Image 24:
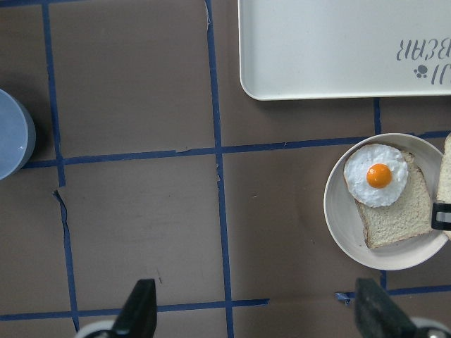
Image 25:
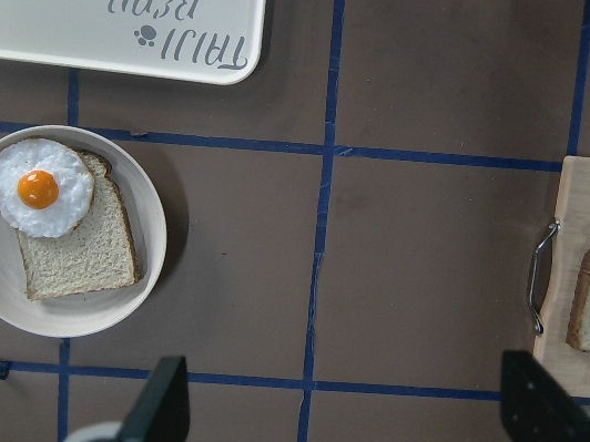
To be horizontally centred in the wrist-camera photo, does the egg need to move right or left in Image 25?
Right.

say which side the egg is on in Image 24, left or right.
Right.

